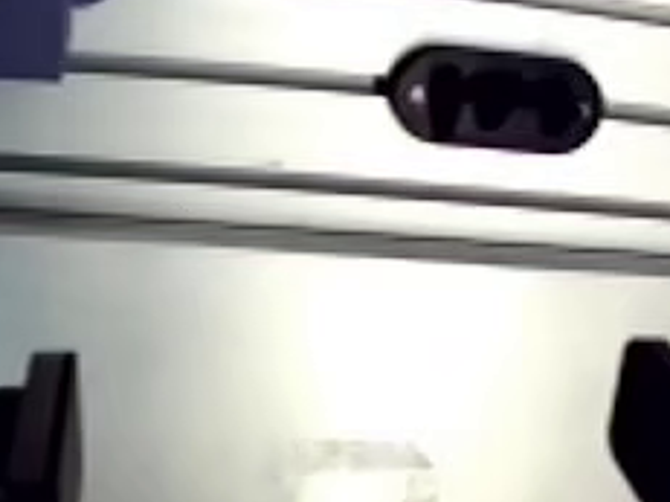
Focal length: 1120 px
camera to point (245,117) distance pls
(Unit: centimetres) No need to be exact.
=> Around 50 cm
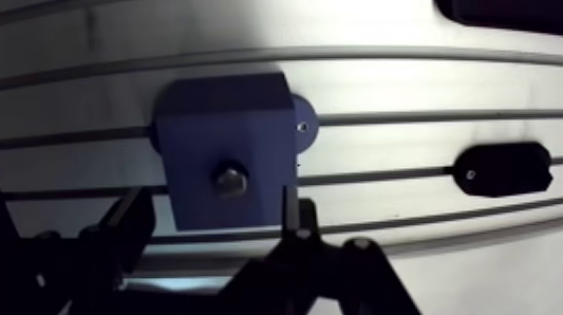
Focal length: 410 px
camera to point (142,273) distance pls
(Unit: centimetres) No need to be exact.
=> Around 33 cm
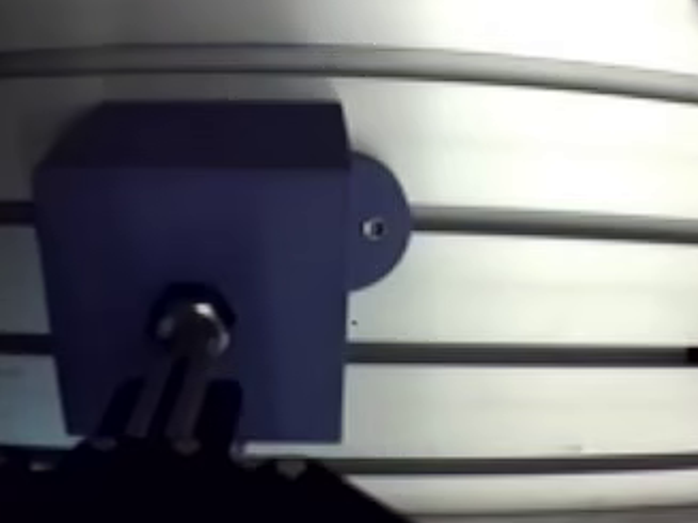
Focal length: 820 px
camera to point (306,43) distance pls
(Unit: centimetres) No need to be exact.
=> Around 24 cm
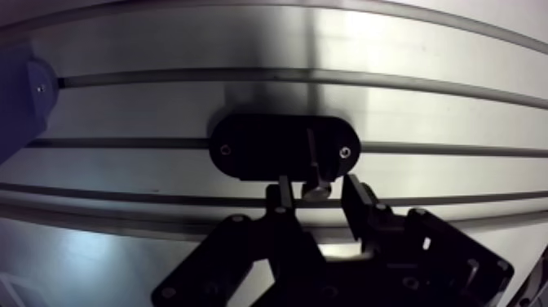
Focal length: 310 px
camera to point (483,46) distance pls
(Unit: centimetres) No need to be exact.
=> Around 18 cm
